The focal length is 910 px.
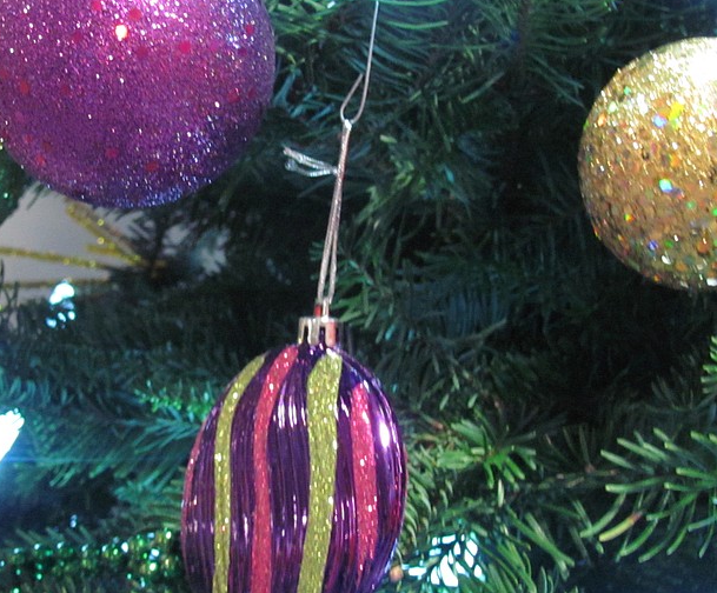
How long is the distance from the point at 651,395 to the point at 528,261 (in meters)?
0.09

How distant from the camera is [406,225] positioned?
53 cm

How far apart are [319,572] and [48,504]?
0.32 metres

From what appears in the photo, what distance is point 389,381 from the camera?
424 millimetres

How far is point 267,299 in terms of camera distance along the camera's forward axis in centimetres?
56

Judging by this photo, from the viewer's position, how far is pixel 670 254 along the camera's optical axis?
32 centimetres

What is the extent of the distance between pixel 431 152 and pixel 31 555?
0.27 metres

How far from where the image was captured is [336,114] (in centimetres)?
43

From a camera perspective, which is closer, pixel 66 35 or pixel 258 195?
pixel 66 35

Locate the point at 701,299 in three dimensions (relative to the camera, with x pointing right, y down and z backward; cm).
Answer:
(15, 0, -42)

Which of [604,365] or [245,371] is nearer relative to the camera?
[245,371]

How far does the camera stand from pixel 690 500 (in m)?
0.33

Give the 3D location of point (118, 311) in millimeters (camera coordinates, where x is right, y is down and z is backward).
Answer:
(-145, 9, -543)

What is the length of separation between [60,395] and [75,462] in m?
0.04

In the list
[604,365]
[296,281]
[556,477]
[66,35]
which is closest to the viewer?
[66,35]

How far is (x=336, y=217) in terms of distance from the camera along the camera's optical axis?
14.1 inches

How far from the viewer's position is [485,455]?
1.24 ft

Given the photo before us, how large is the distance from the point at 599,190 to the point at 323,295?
0.37ft

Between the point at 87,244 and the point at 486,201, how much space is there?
18.4 inches

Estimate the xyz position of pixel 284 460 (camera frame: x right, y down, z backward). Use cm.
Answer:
(-3, 6, -32)

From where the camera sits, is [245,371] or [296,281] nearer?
[245,371]

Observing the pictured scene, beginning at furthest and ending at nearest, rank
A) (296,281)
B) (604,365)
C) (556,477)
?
(296,281) → (604,365) → (556,477)

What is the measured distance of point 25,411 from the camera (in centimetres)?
47
